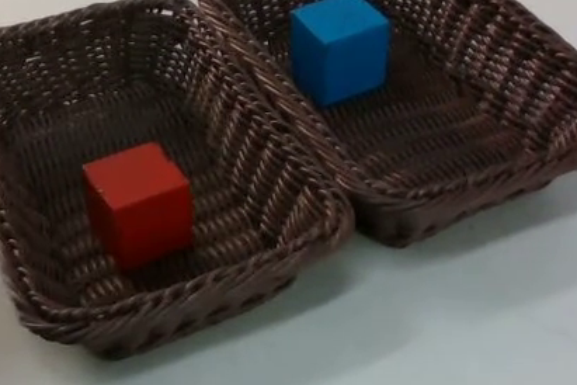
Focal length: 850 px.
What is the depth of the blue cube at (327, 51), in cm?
58.1
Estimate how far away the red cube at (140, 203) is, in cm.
50.8
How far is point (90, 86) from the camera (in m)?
0.639
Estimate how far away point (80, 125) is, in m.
0.618
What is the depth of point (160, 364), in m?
0.483
